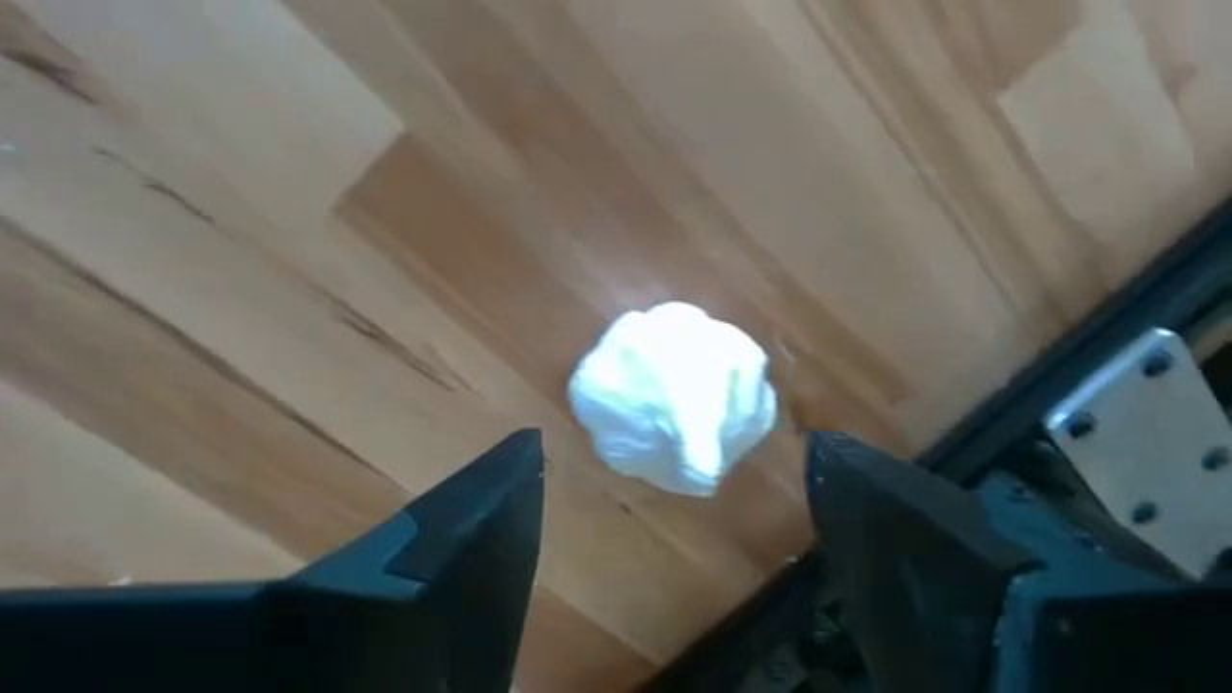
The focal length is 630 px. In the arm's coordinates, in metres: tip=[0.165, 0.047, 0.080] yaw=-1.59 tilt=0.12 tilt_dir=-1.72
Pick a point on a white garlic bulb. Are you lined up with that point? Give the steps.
White garlic bulb: at (674, 397)
Where the gripper would land: (630, 302)
Offset right in the image ≈ 0.006 m
Offset up in the image ≈ -0.014 m
Image right, in the arm's axes = (cos(yaw), sin(yaw)) = (cos(-1.59), sin(-1.59)) = (-0.019, -1.000)
Image up, in the arm's axes = (-sin(yaw), cos(yaw)) = (1.000, -0.019)
Move = offset right × image right + offset up × image up = 0.006 × (-0.019, -1.000) + (-0.014) × (1.000, -0.019) = (-0.014, -0.006) m
Goal = tip + move = (0.165, 0.047) + (-0.014, -0.006) = (0.151, 0.041) m
Length of the move = √((-0.014)² + (-0.006)²) = 0.015 m
Lined up (within 0.02 m)? 0.015 < 0.02, so yes
